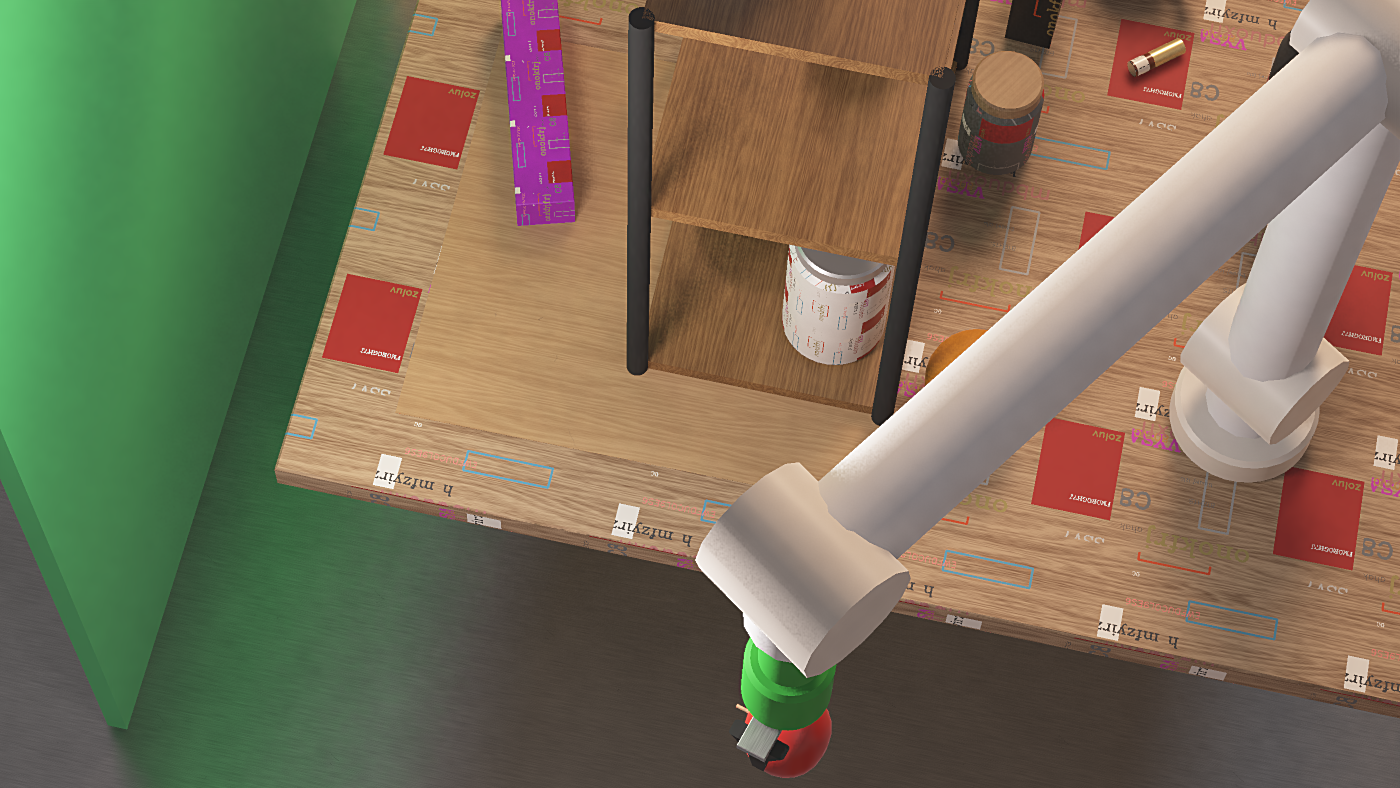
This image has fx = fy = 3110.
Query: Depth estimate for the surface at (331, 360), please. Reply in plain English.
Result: It's about 8.2 feet away.
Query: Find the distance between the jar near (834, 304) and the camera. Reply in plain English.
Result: Approximately 7.9 feet.
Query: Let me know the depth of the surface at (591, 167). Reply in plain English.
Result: Roughly 8.5 feet.
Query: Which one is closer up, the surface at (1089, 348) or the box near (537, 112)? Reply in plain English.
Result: Pretty sure it's the surface at (1089, 348).
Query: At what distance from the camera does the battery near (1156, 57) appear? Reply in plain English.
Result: I'd estimate 8.6 feet.
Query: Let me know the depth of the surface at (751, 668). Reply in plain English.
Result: Close to 6.5 feet.
